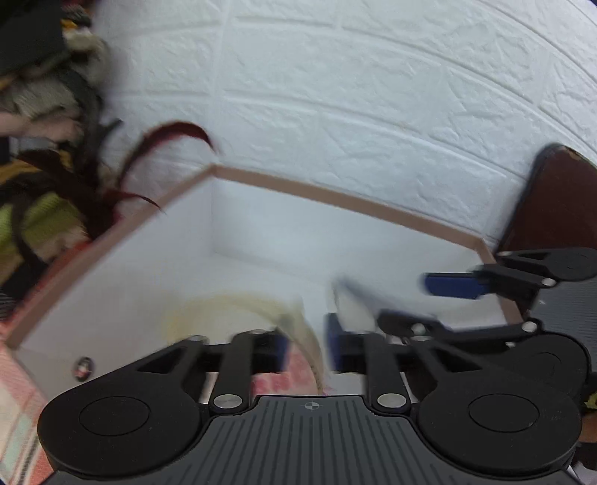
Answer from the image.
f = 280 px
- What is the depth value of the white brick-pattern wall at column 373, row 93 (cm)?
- That's 20.9 centimeters.
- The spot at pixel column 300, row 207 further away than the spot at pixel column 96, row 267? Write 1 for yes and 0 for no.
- 1
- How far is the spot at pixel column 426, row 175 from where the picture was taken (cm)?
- Its depth is about 24.1 centimeters.
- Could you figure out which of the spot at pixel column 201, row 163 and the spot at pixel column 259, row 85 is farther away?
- The spot at pixel column 201, row 163 is further.
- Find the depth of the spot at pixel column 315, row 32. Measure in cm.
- The camera is 18.4 centimeters from the spot at pixel column 315, row 32.
